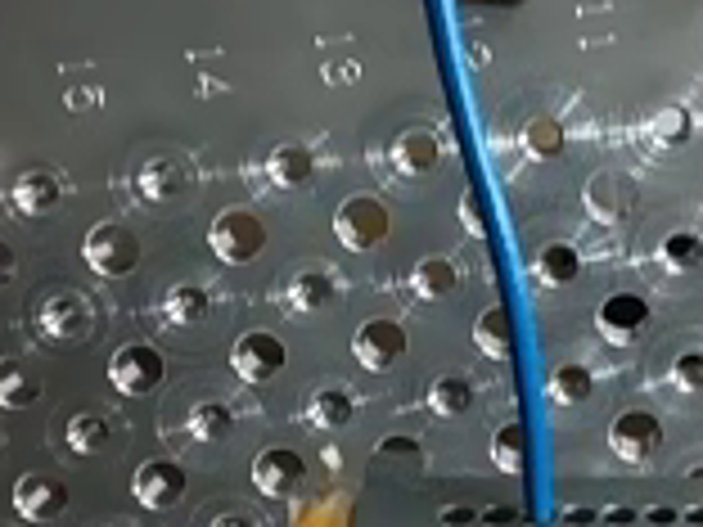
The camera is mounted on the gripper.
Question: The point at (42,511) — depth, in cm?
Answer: 23.7

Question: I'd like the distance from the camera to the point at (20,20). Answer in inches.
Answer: 8.7

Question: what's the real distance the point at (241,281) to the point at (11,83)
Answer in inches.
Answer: 1.8

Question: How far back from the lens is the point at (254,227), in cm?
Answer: 22.1

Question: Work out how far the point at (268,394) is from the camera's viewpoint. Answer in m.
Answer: 0.226

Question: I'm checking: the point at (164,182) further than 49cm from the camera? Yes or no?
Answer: no

